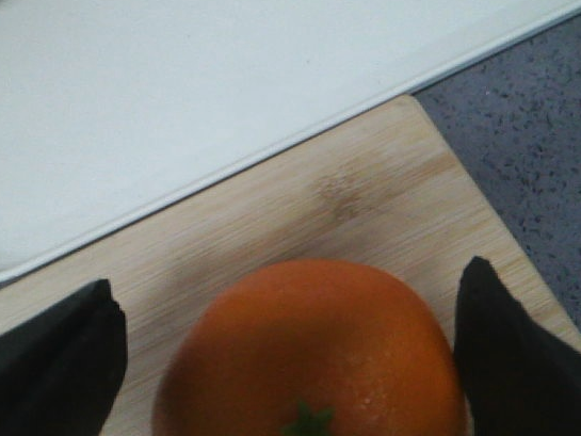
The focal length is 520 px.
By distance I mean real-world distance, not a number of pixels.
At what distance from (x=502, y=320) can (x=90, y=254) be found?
13.6cm

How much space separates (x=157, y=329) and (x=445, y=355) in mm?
94

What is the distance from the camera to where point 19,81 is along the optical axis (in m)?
0.220

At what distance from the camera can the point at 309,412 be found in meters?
0.103

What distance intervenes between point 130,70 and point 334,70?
84mm

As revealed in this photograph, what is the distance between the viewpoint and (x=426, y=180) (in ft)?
0.590

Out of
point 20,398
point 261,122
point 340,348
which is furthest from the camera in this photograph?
point 261,122

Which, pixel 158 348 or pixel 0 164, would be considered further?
pixel 0 164

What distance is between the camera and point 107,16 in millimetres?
228

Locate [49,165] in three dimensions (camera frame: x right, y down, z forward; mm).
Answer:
(-93, -20, 206)

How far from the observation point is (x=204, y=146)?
203 millimetres

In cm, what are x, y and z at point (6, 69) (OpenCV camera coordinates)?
(-11.9, -6.2, 22.2)

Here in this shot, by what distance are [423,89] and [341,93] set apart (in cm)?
3.4

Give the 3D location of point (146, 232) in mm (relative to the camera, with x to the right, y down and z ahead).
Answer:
(-49, 5, 180)

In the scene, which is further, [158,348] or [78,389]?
[158,348]

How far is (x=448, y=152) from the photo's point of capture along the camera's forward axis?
18.2 cm

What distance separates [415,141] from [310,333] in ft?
0.325

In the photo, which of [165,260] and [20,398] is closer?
[20,398]

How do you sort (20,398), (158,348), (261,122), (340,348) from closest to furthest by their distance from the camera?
(20,398) → (340,348) → (158,348) → (261,122)

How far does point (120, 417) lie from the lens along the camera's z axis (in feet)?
0.532

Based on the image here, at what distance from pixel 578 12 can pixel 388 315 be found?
171 millimetres

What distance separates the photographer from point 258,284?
0.407 ft

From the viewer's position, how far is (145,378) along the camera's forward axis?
0.165m
